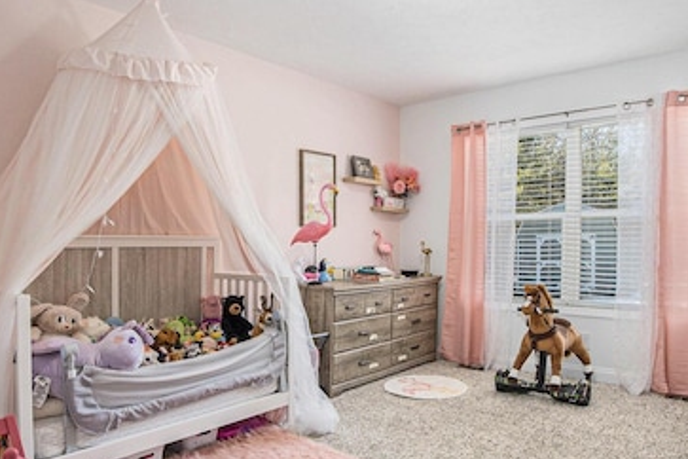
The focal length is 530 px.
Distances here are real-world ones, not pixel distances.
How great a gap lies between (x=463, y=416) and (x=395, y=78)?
2.72 m

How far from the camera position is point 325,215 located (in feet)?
14.7

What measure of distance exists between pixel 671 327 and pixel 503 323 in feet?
4.03

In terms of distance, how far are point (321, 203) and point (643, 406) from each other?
2722mm

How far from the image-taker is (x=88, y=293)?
300cm

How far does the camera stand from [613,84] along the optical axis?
412cm

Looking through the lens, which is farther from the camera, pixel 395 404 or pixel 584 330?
pixel 584 330

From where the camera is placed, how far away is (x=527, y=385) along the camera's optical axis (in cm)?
379

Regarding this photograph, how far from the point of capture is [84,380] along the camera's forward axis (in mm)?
2206

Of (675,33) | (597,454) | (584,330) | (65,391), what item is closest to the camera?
(65,391)

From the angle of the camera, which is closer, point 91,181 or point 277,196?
point 91,181

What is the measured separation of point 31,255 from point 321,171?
2.60 metres

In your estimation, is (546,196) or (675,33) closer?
(675,33)

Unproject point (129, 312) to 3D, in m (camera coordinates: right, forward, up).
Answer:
(-1.30, 3.18, -0.50)

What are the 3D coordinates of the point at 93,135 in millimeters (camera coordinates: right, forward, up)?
(-1156, 2437, 433)

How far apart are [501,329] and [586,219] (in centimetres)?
114

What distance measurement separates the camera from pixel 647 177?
3.88 meters

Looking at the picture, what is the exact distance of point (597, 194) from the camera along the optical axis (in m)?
4.21

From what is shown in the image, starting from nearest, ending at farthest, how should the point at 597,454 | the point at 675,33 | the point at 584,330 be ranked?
1. the point at 597,454
2. the point at 675,33
3. the point at 584,330

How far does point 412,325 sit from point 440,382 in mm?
595

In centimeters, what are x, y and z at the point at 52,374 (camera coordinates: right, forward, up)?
(-122, 218, -61)

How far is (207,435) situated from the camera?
2794 mm

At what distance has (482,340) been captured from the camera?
4.58 metres
